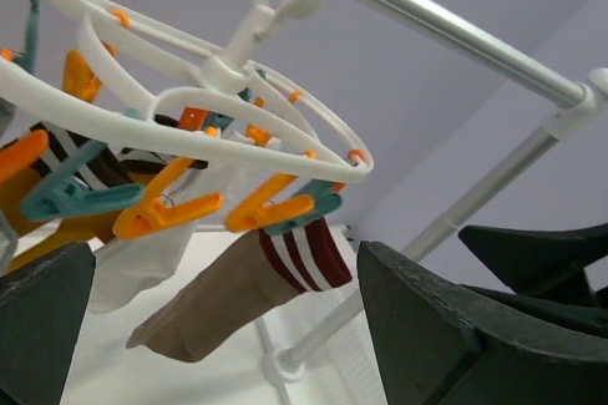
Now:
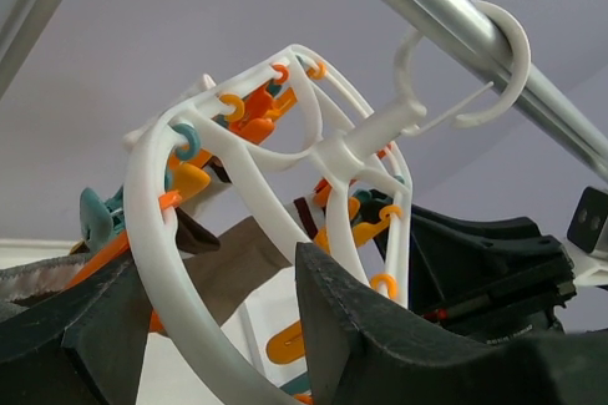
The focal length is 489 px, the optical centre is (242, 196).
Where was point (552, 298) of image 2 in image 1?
moved
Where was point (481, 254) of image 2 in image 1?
moved
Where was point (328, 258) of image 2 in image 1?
on the gripper
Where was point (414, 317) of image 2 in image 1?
on the gripper
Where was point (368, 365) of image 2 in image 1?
on the gripper
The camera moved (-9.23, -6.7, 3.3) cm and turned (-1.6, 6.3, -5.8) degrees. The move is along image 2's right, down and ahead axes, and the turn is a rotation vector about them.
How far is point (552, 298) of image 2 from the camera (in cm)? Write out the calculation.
In image 1: it moved, so can't triangulate
Depth: about 29.7 cm
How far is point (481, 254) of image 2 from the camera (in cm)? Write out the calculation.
In image 1: it moved, so can't triangulate
Depth: about 30.6 cm
